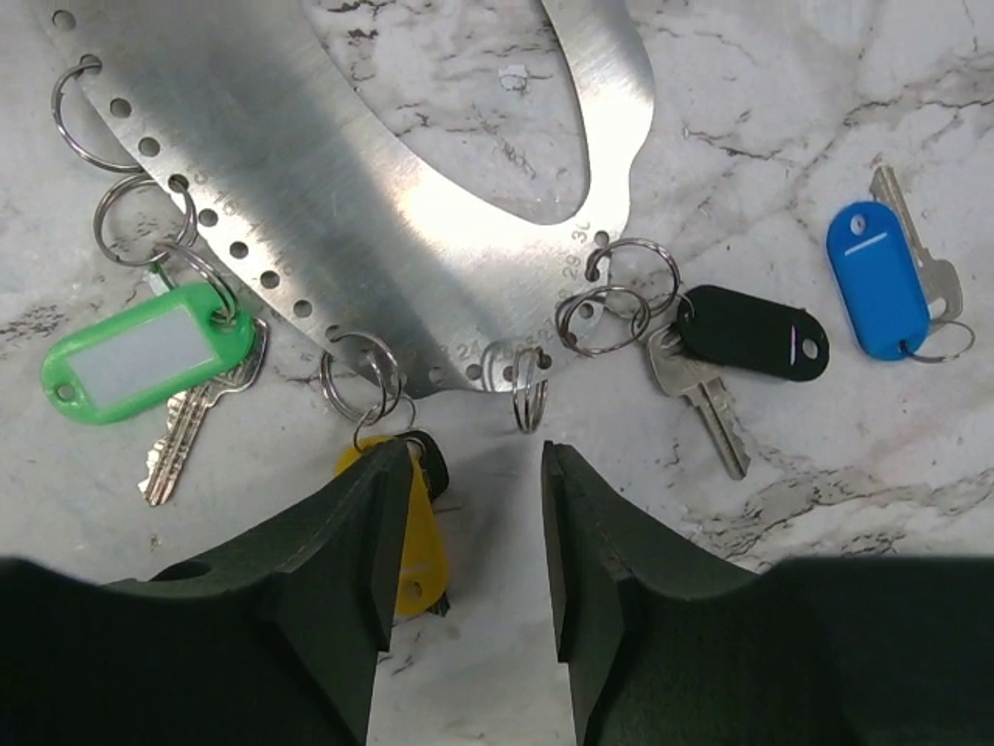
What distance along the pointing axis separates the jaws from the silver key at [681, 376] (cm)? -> Approximately 3cm.
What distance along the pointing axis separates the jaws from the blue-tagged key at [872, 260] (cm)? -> Approximately 6cm.
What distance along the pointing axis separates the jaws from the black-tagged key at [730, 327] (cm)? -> Approximately 4cm.
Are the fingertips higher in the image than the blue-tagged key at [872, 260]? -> Nope.
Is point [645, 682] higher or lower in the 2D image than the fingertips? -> Lower.
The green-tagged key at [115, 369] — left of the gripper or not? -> Yep.
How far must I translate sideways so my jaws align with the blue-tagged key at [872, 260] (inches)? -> 5in right.
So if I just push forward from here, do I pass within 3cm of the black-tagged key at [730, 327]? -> Nope.
